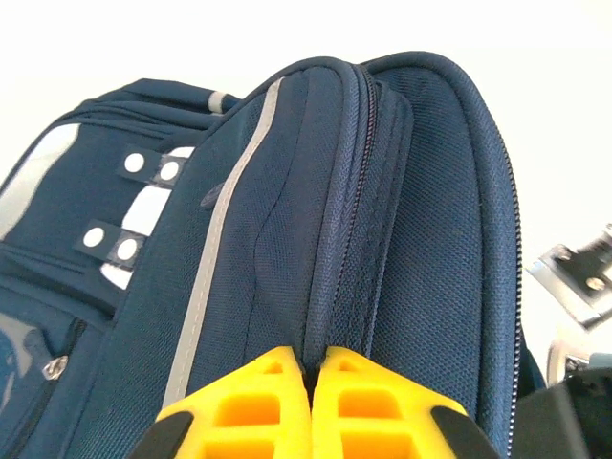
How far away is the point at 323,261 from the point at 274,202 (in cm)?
3.7

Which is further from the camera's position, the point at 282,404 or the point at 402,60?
the point at 402,60

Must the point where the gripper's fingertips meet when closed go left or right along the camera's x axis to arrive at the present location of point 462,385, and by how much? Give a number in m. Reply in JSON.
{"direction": "right", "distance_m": 0.033}

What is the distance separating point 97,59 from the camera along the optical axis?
15.22 inches

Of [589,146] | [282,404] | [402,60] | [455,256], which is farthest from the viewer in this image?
[589,146]

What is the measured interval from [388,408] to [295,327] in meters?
0.031

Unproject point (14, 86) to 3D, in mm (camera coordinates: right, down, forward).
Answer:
(-289, -141, 368)

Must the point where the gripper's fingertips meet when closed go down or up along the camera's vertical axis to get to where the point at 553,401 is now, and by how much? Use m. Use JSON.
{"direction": "down", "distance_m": 0.036}

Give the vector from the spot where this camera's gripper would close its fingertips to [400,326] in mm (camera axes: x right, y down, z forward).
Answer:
(22, -10, 1)

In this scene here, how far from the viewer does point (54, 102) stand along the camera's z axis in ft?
1.205

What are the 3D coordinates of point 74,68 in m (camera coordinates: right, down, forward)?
(-0.238, -0.165, 0.381)

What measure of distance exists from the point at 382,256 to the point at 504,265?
29 mm

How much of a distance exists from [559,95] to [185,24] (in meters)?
0.432

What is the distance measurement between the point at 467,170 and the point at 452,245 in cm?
2.1

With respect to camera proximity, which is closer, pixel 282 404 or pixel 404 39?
pixel 282 404

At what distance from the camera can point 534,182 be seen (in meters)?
0.392

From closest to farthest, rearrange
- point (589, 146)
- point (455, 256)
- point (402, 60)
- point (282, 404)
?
point (282, 404), point (455, 256), point (402, 60), point (589, 146)

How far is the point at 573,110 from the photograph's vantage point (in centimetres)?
42.6

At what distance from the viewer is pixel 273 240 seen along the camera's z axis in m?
0.116

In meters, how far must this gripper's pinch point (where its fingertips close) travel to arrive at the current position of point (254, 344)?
0.023

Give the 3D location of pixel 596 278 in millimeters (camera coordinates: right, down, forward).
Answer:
(138, 24, 177)

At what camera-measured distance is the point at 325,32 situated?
0.425 m

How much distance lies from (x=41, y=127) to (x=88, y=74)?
73 mm

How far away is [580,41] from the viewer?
0.458 metres

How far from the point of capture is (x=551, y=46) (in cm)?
45.1

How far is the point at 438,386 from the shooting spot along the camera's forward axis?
0.085m

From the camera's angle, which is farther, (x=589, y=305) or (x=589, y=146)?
(x=589, y=146)
